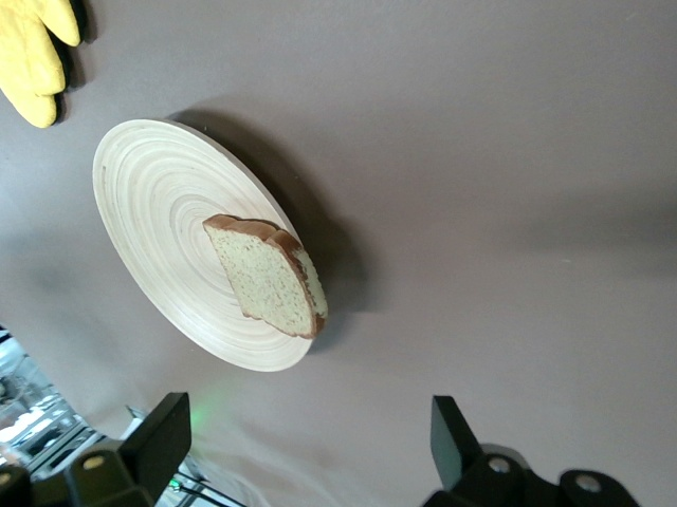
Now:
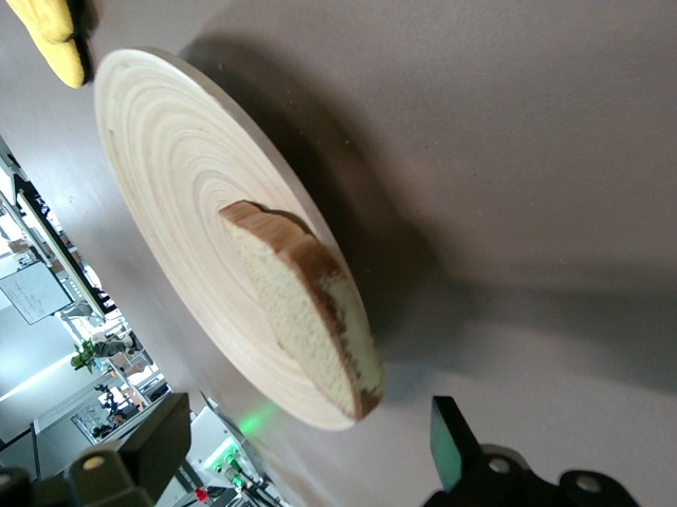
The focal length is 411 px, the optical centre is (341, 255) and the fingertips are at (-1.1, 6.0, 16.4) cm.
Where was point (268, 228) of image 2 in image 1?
[253, 228]
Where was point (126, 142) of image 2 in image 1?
[115, 175]
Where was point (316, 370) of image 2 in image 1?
[282, 315]
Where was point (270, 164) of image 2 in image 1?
[254, 187]
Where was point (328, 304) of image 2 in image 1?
[298, 264]
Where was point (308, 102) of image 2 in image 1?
[270, 154]
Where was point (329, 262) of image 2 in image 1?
[295, 243]
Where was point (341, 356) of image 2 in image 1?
[305, 293]
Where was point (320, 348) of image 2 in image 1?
[289, 295]
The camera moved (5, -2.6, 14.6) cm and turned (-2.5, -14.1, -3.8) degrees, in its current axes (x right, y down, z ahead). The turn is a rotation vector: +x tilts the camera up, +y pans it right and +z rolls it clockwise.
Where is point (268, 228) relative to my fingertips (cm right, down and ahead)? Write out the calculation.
In image 1: (253, 228)
Lens distortion: small
Corrected for the turn = (253, 228) rotated by (2.5, 14.1, 3.8) degrees = (358, 208)
Parallax in x = 358 - 268 = 90 px
Pixels from centre = 358 - 341 = 17 px
Depth = (focal length * move right - pixels from centre * move ahead) / parallax = (411 * 5 - 17 * 14.6) / 90 = (2055 - 248.2) / 90 = 1806.8 / 90 = 20.1 cm
Right of the camera = (x - centre x) * depth / focal length = (268 - 341) * 20.1 / 411 = -3.6 cm
Down from the camera = (y - centre y) * depth / focal length = (228 - 255) * 20.1 / 411 = -1.3 cm
Offset = (right, down, depth) - fingertips = (-3.6, -1.3, 20.1) - (-1.1, 6.0, 16.4) = (-2.5, -7.3, 3.7) cm
Would the fingertips close on that exact spot? no
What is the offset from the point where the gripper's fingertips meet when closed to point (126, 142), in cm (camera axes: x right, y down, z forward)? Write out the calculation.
In image 1: (115, 175)
Lens distortion: small
Corrected for the turn = (115, 175) rotated by (2.5, 14.1, 3.8) degrees = (237, 154)
Parallax in x = 237 - 126 = 111 px
Pixels from centre = 237 - 341 = -104 px
Depth = (focal length * move right - pixels from centre * move ahead) / parallax = (411 * 5 - (-104) * 14.6) / 111 = (2055 - (-1518.4)) / 111 = 3573.4 / 111 = 32.2 cm
Right of the camera ≈ -17.0 cm
Down from the camera ≈ -9.0 cm
Offset = (right, down, depth) - fingertips = (-17.0, -9.0, 32.2) - (-1.1, 6.0, 16.4) = (-15.9, -15.0, 15.8) cm
Would the fingertips close on that exact spot? no
